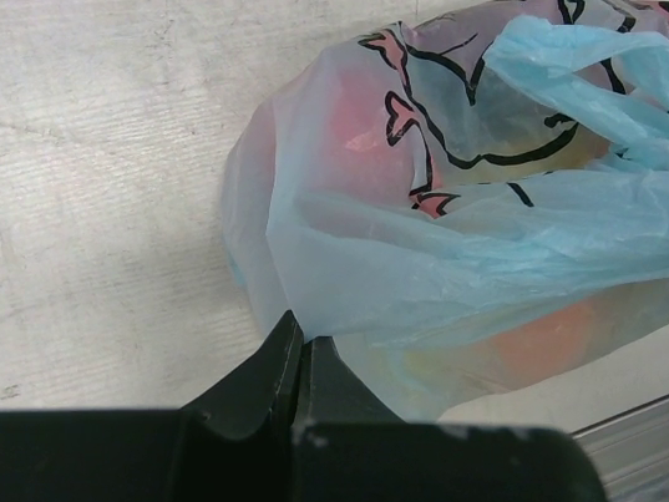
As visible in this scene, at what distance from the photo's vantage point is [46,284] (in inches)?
9.19

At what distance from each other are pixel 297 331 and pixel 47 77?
0.190 metres

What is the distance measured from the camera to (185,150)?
24.7 centimetres

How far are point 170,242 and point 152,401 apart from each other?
0.280 feet

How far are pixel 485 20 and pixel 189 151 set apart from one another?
175 mm

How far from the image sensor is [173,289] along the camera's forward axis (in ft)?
0.825

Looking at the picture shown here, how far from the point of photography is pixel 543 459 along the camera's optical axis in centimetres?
3.1

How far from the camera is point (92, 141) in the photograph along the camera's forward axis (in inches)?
9.21

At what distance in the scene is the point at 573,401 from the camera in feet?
1.098

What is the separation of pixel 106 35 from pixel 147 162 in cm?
6.1

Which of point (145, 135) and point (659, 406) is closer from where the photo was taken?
point (145, 135)

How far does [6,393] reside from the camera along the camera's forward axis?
233mm

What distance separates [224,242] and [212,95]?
75 millimetres

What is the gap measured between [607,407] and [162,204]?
32.5 centimetres

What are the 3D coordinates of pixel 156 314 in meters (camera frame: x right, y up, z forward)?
(-0.092, -0.033, 0.250)

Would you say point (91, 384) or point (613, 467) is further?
point (613, 467)

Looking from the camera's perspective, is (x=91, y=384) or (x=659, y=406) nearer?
(x=91, y=384)

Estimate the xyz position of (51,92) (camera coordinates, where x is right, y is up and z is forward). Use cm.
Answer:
(-13.3, 7.4, 22.7)

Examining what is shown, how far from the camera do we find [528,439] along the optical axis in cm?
3.2

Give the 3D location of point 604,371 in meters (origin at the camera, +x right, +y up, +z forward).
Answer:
(0.188, -0.084, 0.340)

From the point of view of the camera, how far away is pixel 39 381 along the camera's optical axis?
23.6 centimetres
